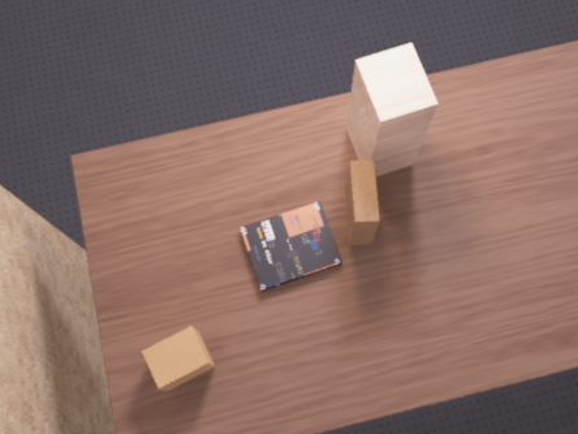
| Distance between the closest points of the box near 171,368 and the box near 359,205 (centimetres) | 29.6cm |
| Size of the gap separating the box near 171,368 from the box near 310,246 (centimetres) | 12.5cm |
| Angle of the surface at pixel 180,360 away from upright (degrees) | 90° |
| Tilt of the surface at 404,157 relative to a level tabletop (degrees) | 90° |
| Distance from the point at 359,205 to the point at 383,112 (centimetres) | 14.9cm |
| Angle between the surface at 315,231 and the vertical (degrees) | 90° |
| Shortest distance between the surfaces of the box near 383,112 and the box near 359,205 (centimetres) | 1.8cm |
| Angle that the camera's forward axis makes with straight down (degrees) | 17° |
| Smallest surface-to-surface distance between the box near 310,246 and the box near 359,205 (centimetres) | 2.3cm |
